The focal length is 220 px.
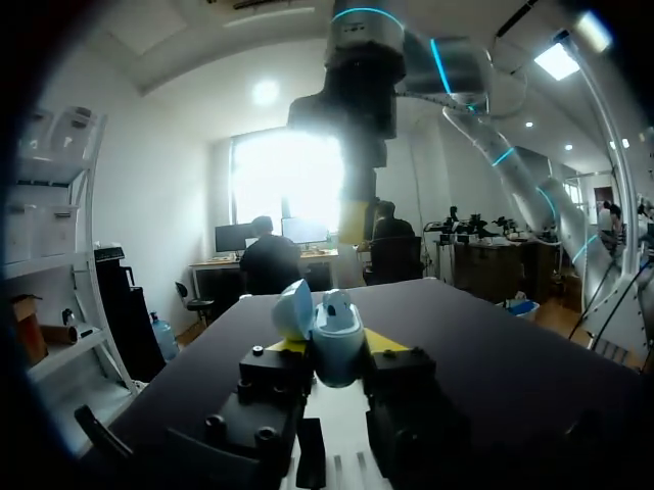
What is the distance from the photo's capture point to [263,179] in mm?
2702

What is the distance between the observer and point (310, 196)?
8.993 ft

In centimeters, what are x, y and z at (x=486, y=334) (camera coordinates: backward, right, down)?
(-28.8, 26.3, 14.8)

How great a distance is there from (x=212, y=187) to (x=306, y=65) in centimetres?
208.0

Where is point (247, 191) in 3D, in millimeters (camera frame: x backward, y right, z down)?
(-2716, -1225, -806)

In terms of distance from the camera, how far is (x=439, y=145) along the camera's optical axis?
93.63 inches

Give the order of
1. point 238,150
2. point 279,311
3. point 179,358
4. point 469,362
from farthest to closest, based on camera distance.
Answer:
point 238,150 > point 179,358 > point 469,362 > point 279,311

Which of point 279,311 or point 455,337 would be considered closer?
point 279,311

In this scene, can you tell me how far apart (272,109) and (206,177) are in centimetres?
128.4

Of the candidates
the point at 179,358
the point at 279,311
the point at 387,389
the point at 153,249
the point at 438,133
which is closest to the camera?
the point at 387,389

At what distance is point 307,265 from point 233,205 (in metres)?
1.523

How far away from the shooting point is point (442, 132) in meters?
2.328

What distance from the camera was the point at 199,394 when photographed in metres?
0.197

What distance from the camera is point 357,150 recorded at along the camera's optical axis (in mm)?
171

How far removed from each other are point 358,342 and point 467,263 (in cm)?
204.6

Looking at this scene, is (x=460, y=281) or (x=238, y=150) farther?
(x=238, y=150)

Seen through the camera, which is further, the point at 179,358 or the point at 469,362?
the point at 179,358

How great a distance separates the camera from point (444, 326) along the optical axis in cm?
35.8

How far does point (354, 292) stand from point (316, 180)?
233.1cm

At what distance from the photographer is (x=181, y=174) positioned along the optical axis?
1.934 m

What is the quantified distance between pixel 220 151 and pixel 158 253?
5.901 ft

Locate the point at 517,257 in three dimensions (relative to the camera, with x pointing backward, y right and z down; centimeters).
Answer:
(-123.1, 140.4, 6.2)

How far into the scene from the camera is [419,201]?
2.823 metres
